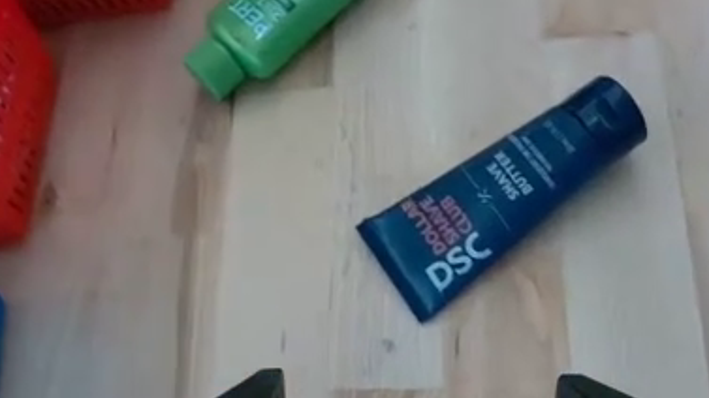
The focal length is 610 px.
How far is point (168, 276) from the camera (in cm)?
24.4
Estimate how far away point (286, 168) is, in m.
0.249
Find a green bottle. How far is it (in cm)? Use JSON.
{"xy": [288, 14], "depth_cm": 24.5}
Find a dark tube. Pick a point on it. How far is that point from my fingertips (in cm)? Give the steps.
Where the fingertips would meet: at (422, 396), depth ≈ 11.0 cm
Dark tube: at (503, 220), depth ≈ 21.5 cm
Ahead = object depth - fingertip depth = 21.5 - 11.0 = 10.5 cm
Right of the fingertips ≈ 3.8 cm
Down from the fingertips ≈ -4.4 cm
Total distance = sqrt(ahead^2 + right^2 + down^2) = sqrt(10.5^2 + 3.8^2 + (-4.4)^2) = 12.0 cm
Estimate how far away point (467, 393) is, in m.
0.211
